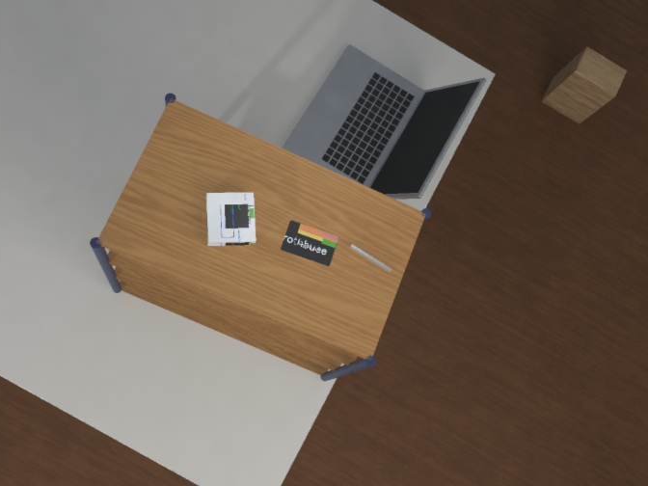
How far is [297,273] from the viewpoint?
1.226 metres

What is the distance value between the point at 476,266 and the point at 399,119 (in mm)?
850

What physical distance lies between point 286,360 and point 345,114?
58.6 centimetres

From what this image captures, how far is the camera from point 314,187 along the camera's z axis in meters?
1.267

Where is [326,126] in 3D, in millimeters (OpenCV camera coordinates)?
(6, -269, 1731)

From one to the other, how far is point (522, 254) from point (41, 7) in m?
1.633

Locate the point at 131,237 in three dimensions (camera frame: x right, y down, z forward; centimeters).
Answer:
(-30.5, -0.8, 119.1)

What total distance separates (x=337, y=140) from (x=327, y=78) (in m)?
0.155

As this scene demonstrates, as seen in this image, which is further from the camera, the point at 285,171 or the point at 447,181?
the point at 447,181

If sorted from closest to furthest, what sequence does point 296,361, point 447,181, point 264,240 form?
point 264,240 < point 296,361 < point 447,181

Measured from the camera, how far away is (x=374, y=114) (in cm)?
176.0

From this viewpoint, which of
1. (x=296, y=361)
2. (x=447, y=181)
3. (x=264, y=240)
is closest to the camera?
(x=264, y=240)

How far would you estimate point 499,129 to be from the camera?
2.598 meters

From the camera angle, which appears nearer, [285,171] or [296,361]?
[285,171]

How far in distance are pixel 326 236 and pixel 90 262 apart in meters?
0.593

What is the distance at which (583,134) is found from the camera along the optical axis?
8.713ft

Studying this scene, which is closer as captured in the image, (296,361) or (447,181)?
(296,361)

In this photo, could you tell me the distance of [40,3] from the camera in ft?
5.537

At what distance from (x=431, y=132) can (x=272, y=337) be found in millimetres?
581

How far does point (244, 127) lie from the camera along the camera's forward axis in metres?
1.706

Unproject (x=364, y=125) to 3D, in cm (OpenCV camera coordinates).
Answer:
(9.6, -27.4, 174.8)

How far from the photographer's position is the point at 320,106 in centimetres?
174.0

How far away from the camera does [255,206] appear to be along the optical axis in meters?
1.240
